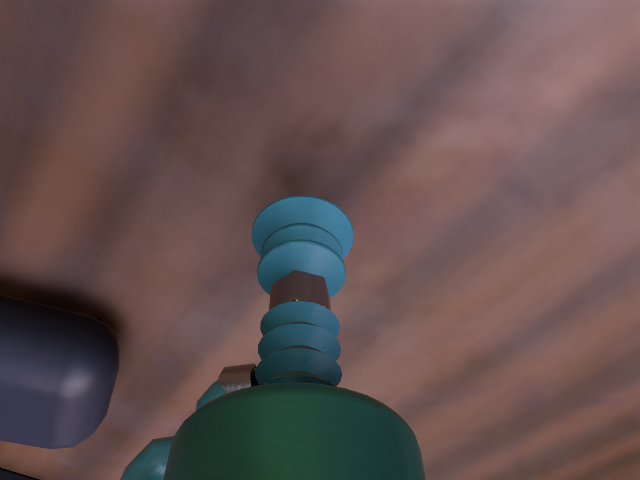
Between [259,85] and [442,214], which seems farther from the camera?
[442,214]

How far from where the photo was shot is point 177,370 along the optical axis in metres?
0.198

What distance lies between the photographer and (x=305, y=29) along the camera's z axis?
4.52 inches

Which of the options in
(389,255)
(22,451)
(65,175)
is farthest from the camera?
(22,451)

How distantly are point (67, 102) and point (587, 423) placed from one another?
237 millimetres

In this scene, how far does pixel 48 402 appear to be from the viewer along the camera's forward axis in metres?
0.158

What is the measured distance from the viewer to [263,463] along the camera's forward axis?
6.2 centimetres

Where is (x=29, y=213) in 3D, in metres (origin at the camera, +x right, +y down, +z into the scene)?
(-0.085, -0.008, 0.148)

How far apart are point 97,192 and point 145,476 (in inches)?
3.42

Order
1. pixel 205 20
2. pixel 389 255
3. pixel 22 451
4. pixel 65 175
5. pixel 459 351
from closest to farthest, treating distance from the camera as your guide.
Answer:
pixel 205 20 < pixel 65 175 < pixel 389 255 < pixel 459 351 < pixel 22 451

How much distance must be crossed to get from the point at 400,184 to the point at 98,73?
82 mm

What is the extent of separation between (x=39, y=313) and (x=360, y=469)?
0.135 meters

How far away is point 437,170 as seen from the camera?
0.139m

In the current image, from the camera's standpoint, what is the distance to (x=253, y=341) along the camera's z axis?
0.614 ft

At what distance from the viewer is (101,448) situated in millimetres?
238

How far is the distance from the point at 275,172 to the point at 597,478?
0.242 meters

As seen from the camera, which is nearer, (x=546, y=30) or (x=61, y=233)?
(x=546, y=30)

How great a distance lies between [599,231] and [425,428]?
12.0 centimetres

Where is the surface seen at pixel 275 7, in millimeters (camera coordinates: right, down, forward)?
(-10, -51, 112)

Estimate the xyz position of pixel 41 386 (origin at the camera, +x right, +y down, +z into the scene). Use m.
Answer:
(-0.085, 0.045, 0.154)

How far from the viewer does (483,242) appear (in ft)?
0.514

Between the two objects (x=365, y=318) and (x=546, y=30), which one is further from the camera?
(x=365, y=318)

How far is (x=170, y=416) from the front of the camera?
0.220 metres
